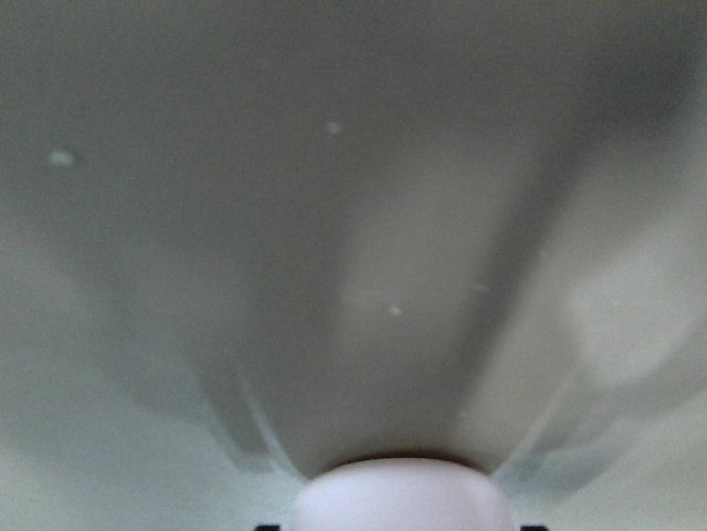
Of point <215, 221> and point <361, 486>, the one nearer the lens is point <215, 221>.
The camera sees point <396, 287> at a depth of eight centimetres.
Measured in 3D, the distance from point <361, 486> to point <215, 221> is nine centimetres.
